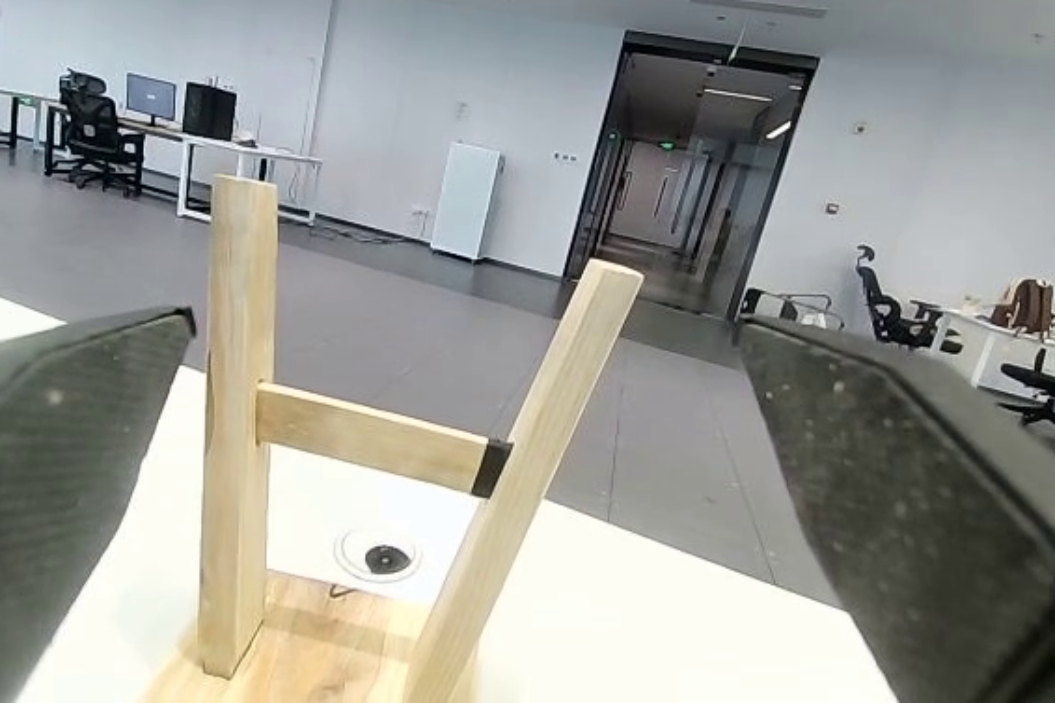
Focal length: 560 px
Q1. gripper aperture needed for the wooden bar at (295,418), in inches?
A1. Around 1.1 in, I'd say.

